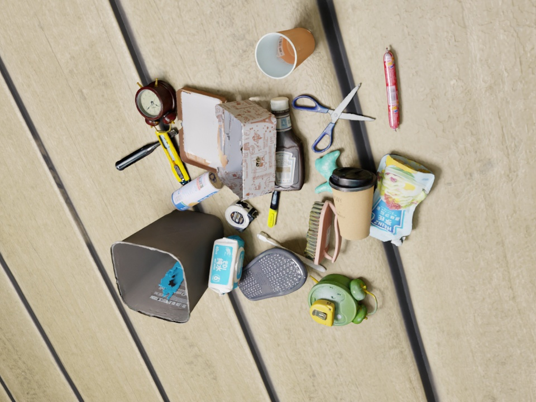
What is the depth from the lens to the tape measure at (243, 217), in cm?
119.9
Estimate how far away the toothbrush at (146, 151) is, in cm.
123.3
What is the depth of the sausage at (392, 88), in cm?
93.4
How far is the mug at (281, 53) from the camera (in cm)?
92.5
